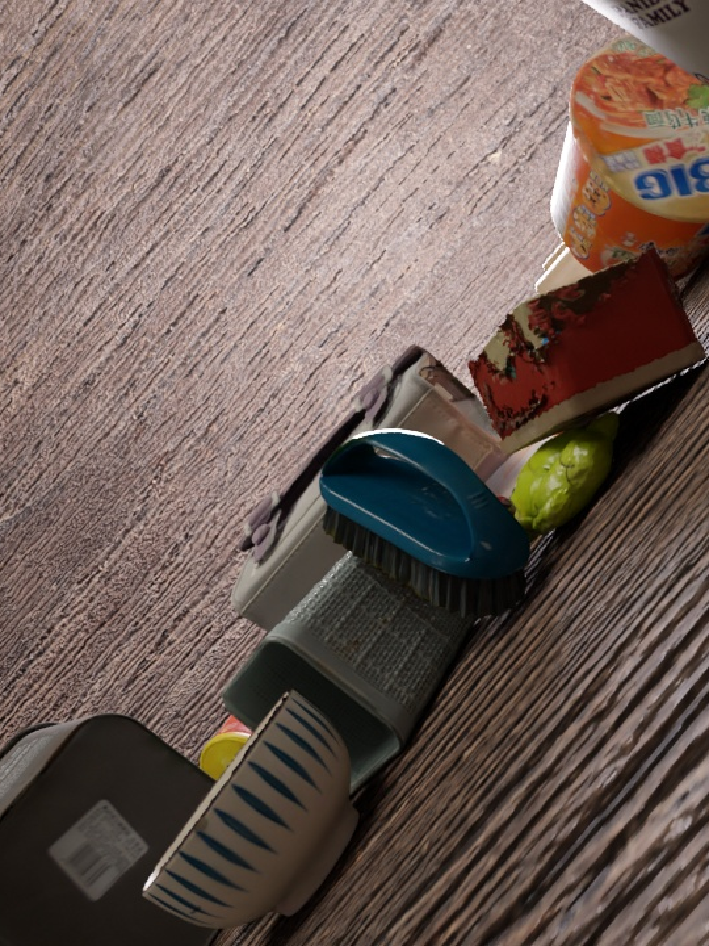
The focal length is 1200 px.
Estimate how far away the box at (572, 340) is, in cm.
65.3
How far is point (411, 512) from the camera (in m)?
0.587
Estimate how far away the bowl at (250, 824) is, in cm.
58.2
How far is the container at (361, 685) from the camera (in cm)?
66.4
